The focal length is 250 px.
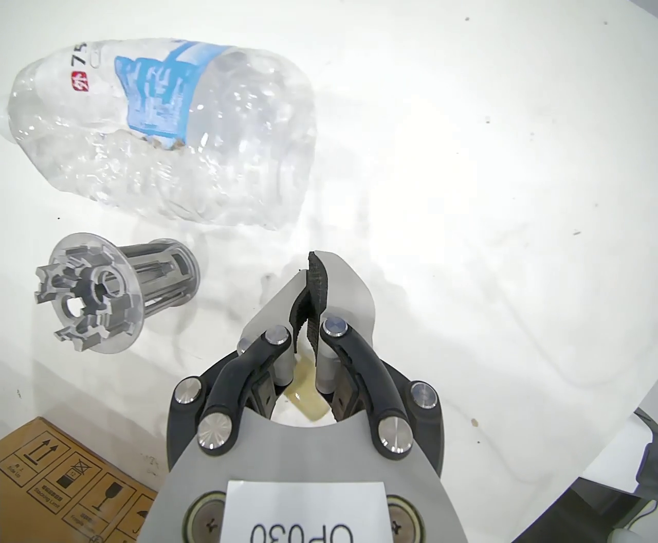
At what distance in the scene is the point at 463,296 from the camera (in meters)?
0.13

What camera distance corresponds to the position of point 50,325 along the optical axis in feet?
0.61

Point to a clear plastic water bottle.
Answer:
(169,133)

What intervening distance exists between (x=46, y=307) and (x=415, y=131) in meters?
0.29

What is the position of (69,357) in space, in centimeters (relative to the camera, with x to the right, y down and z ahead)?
(-20.0, 8.1, 18.7)

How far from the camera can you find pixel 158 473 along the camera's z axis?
192mm

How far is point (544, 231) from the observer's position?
113mm

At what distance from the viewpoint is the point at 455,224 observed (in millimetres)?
121

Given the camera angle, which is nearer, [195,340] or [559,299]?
[559,299]

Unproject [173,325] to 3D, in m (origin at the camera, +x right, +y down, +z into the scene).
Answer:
(-0.096, 0.046, 0.164)

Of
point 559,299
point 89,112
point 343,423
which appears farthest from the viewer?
point 559,299

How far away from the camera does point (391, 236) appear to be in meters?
0.13

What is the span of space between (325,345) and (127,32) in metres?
0.21

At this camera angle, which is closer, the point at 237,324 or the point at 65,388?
the point at 237,324

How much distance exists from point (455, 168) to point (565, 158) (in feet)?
0.18

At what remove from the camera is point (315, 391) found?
0.15 metres

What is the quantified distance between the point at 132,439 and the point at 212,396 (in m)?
0.21

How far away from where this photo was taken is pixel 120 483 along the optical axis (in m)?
0.19
